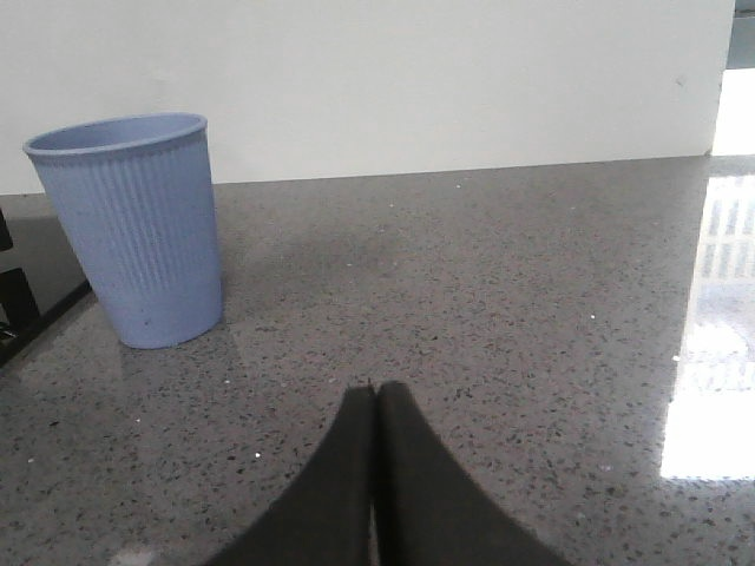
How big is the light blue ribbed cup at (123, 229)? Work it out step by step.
Actual size ≈ 12.3 cm
Edges: (113, 119), (135, 347)
Size in pixels = √((135 - 113)² + (347 - 119)²) = 229 px
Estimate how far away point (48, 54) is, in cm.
54.3
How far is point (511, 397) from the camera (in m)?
0.242
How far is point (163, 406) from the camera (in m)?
0.257
